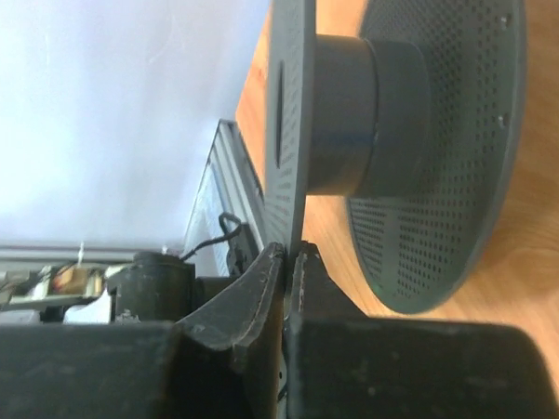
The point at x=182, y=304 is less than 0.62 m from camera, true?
yes
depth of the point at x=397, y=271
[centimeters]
19.1 cm
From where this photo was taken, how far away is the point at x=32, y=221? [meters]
0.653 m
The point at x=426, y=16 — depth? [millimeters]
167 mm
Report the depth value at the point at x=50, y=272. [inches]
27.2 in
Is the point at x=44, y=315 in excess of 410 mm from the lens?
yes
